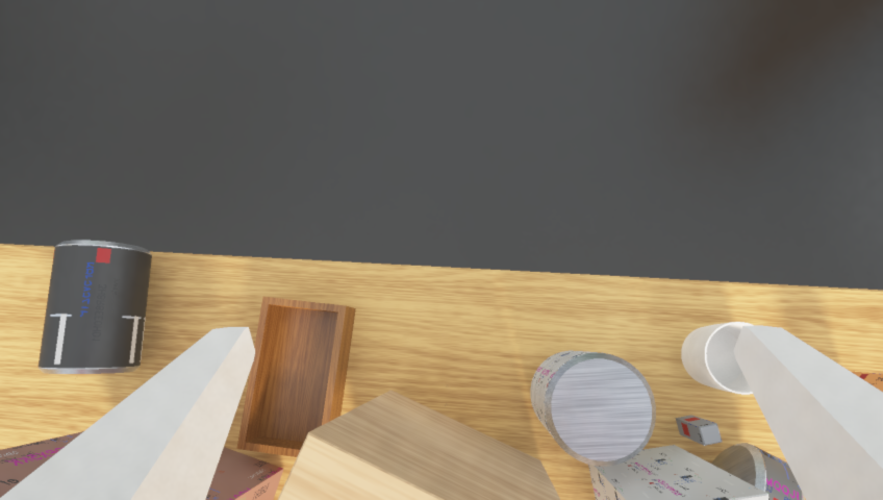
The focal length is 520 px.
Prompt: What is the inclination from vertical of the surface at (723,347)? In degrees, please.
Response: 90°

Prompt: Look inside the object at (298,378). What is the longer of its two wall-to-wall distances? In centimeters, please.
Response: 12 cm

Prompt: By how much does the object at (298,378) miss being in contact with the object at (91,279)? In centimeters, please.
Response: 10 cm

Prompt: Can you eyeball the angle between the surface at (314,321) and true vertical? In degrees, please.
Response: 90°

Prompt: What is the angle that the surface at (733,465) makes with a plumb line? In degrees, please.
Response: 0°

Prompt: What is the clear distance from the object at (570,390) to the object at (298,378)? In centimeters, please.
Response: 16 cm

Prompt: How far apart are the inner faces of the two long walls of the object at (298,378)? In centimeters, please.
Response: 6 cm

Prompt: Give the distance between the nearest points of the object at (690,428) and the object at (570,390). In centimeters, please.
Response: 5 cm

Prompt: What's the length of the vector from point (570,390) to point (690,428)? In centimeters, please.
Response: 14 cm

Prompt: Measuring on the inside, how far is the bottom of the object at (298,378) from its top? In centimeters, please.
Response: 3 cm

